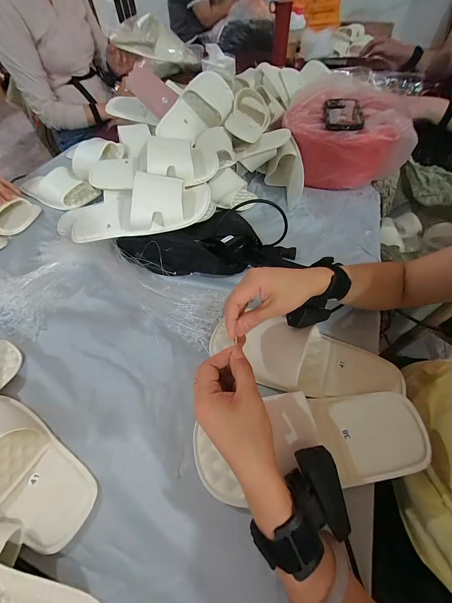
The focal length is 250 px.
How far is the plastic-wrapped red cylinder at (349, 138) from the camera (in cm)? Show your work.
Opposite edges: (282, 126), (413, 126)
Real span across the line of sight: about 32.8 cm
Span in pixels = 413 - 282 = 131 px
Depth = focal length * real span / span in pixels = 250 * 32.8 / 131 = 62.6 cm
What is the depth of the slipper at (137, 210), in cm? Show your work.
Opposite edges: (76, 217), (211, 201)
Real span across the line of sight: about 26.2 cm
Span in pixels = sqrt((211 - 76)^2 + (217 - 201)^2) = 136 px
Depth = focal length * real span / span in pixels = 250 * 26.2 / 136 = 48.2 cm
